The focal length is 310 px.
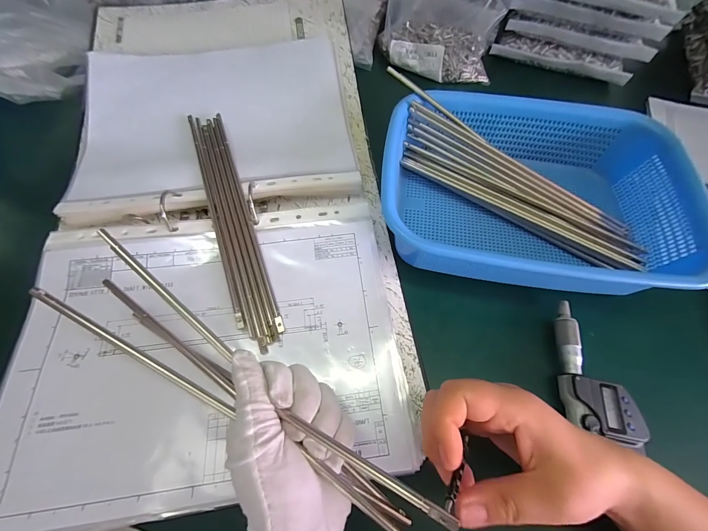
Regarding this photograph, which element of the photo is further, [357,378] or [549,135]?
[549,135]

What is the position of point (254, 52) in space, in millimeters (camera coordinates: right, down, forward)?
(-133, -284, 418)

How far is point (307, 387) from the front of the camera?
201 mm

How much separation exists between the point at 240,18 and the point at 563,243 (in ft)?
1.663

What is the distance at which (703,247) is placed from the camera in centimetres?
26.4

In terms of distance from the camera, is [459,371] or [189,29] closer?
[459,371]

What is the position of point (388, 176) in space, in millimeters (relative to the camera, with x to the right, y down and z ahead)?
(31, -81, 285)

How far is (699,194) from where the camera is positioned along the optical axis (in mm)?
279

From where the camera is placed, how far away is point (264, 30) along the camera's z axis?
1.404 feet

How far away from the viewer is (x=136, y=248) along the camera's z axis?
11.46 inches

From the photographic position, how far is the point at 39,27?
394mm

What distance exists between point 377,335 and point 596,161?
337 mm

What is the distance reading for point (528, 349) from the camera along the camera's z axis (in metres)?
0.294

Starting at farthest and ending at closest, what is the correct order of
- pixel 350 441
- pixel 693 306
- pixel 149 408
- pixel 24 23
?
pixel 24 23 > pixel 693 306 > pixel 149 408 > pixel 350 441

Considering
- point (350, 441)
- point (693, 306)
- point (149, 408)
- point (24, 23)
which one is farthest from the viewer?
point (24, 23)

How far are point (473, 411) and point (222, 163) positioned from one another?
326mm

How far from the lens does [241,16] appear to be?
1.424ft

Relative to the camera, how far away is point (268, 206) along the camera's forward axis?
351mm

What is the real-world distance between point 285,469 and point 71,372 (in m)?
0.202

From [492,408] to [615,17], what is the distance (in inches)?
20.25

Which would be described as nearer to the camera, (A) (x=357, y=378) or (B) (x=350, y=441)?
(B) (x=350, y=441)

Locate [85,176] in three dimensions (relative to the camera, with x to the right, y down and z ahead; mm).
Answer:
(-286, -95, 333)

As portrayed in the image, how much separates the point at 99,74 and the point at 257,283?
0.342 m
